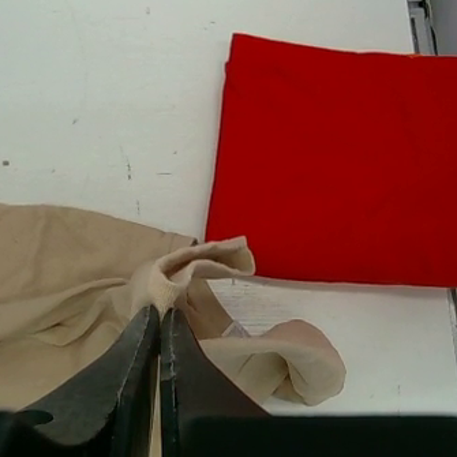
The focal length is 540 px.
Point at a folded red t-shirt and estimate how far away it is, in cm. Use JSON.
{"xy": [367, 158], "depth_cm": 42.9}
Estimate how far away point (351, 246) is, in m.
0.419
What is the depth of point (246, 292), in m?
0.467
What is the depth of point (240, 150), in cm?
45.0
